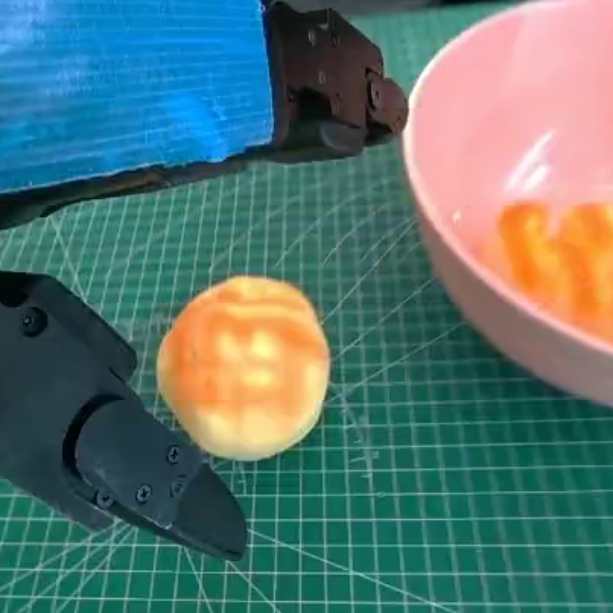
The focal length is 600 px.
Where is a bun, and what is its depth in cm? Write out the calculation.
Location: (245, 365)
Endpoints: (243, 276), (243, 460)
Size in the image = 460 - 276 = 184 px
Real size: about 7.8 cm
Depth = focal length * real size / size in the image = 600 * 7.8 / 184 = 25.4 cm
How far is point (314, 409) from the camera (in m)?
0.245
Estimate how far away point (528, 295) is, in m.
0.228
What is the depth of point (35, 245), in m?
0.348
